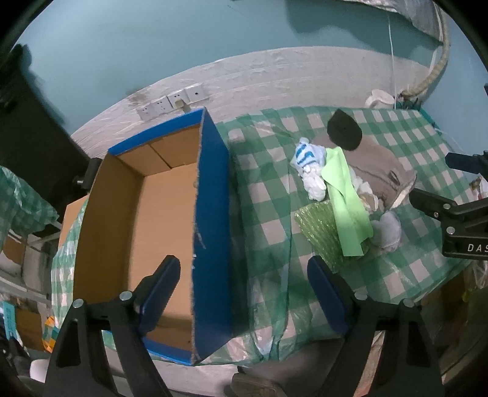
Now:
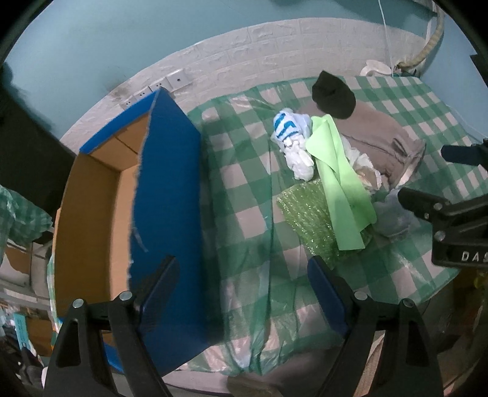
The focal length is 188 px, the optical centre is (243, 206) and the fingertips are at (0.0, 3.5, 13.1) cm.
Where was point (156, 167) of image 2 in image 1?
[207, 180]
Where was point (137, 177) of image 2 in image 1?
[197, 187]
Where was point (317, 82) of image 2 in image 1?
[332, 118]
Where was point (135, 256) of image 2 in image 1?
[197, 253]
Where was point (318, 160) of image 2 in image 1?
[329, 185]
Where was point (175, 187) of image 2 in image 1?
[217, 199]
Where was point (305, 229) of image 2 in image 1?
[317, 240]
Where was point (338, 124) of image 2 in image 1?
[347, 155]
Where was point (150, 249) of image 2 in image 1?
[207, 247]
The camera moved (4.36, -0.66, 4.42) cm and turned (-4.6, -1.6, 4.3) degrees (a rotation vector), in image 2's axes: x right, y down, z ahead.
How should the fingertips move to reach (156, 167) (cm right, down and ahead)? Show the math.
Match in image 1: (207, 180)
Lens distortion: too large to triangulate
Depth ~ 15.7 cm
Right of the camera ~ -8.0 cm
Down from the camera ~ -3.6 cm
Offset = (right, down, depth) - fingertips = (-8.0, -3.6, 15.7) - (0.0, 3.5, 13.1) = (-8.0, -7.1, 2.6) cm
Would the fingertips close on that exact spot? no
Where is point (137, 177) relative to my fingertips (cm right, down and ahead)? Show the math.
Match in image 1: (197, 187)
Lens distortion: too large to triangulate
Depth ~ 13.1 cm
Right of the camera ~ -8.4 cm
Down from the camera ~ -2.3 cm
Offset = (right, down, depth) - fingertips = (-8.4, -2.3, 13.1) - (0.0, 3.5, 13.1) = (-8.4, -5.8, 0.0) cm
Would the fingertips close on that exact spot? no
